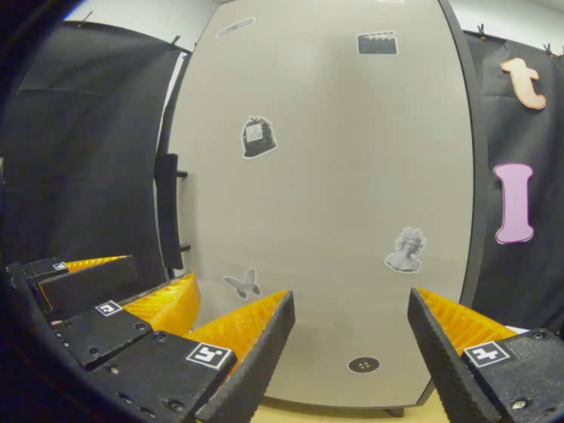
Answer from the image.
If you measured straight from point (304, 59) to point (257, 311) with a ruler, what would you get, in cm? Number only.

28.8

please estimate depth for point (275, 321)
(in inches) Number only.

4.7

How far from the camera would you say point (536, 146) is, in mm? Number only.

452

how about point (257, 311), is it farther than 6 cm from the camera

Yes

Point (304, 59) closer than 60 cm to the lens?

Yes

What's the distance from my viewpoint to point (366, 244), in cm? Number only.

22.1

